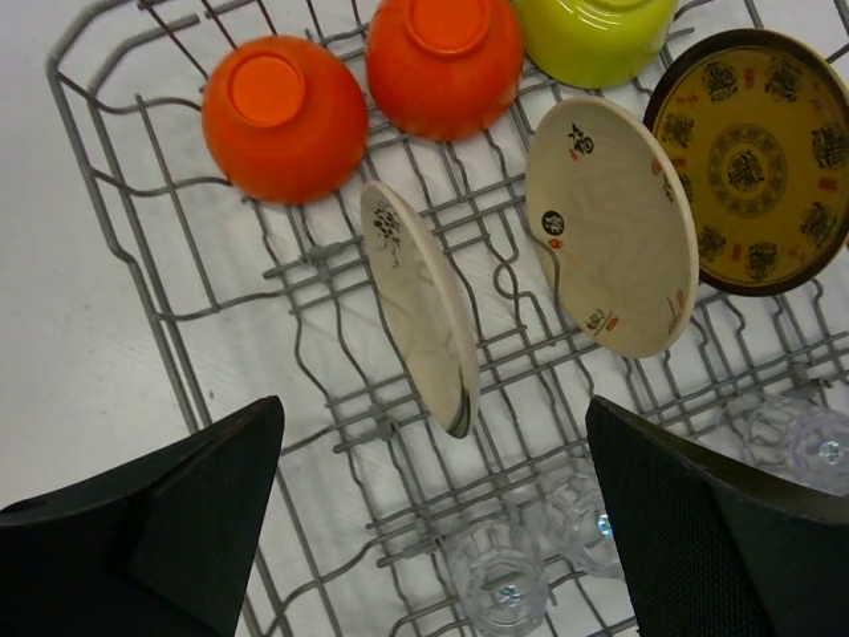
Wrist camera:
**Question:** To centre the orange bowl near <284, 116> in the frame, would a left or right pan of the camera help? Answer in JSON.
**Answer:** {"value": "left"}

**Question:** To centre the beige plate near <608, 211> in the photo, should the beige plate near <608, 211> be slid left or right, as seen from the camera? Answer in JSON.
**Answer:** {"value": "left"}

